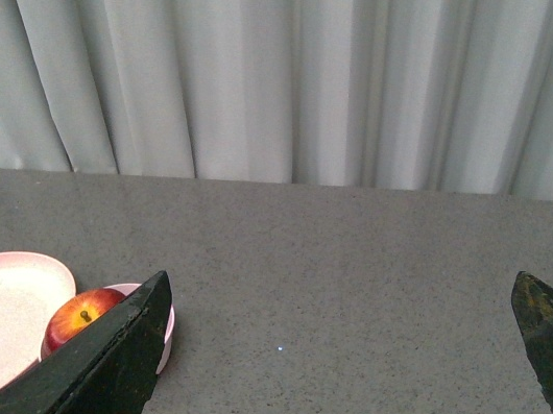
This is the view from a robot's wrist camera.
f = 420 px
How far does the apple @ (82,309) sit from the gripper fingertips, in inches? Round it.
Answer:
12
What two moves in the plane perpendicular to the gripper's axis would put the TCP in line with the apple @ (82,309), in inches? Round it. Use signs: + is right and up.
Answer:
(-7, -7)
